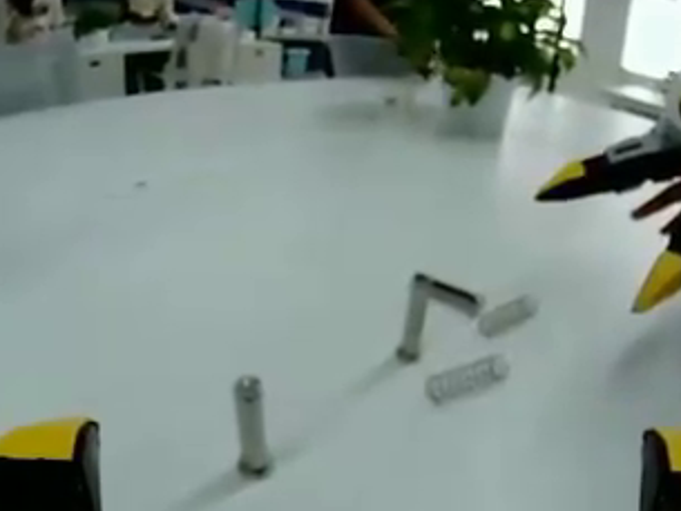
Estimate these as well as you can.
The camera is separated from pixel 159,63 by 2741 millimetres.
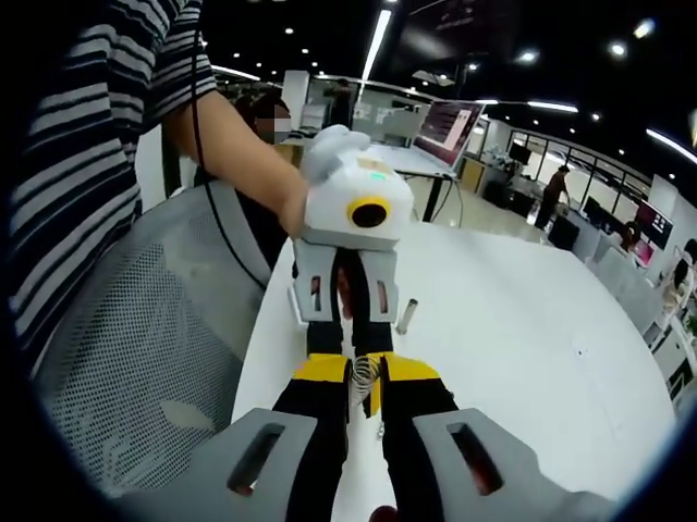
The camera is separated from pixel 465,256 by 528 millimetres.
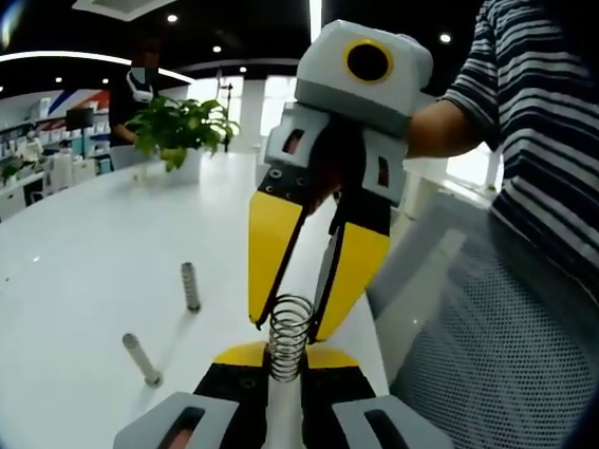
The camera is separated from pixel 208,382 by 62 millimetres.
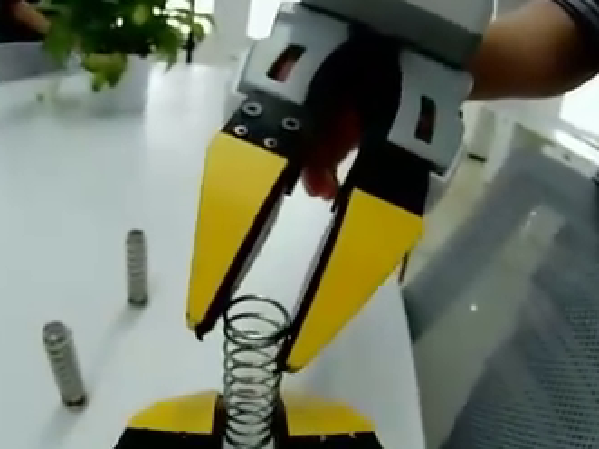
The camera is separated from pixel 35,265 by 259 millimetres.
